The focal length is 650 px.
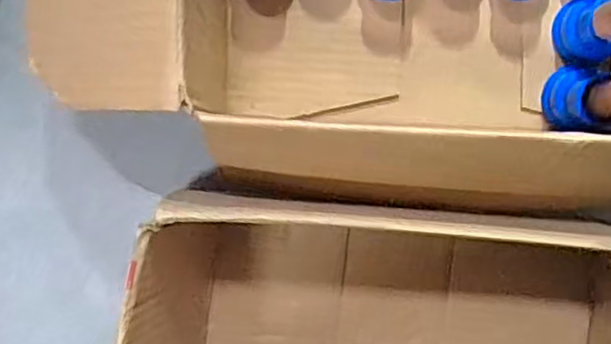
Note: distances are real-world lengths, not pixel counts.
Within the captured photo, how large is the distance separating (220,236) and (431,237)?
13.0 cm

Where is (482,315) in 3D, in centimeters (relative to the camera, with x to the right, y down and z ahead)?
(11.6, 9.3, 40.9)

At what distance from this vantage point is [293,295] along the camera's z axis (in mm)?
404

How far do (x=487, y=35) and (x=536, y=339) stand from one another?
0.200m

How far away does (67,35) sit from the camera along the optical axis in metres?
0.319

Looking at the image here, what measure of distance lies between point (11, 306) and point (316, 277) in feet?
0.595

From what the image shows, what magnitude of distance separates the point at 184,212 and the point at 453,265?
0.186 meters

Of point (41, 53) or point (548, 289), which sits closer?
point (41, 53)

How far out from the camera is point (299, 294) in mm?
404

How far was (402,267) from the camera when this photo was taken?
40.6 centimetres

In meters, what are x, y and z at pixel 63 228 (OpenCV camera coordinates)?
(-0.142, 0.034, 0.404)

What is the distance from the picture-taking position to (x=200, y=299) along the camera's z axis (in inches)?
15.15

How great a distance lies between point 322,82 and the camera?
0.399m

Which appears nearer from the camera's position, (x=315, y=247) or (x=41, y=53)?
(x=41, y=53)

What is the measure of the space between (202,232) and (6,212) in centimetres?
12.3

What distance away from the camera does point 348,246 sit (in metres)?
0.401

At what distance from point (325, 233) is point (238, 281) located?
0.060 m

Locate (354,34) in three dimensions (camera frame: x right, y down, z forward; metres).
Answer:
(0.031, -0.085, 0.400)

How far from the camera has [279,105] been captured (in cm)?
39.4

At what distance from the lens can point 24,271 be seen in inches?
15.93
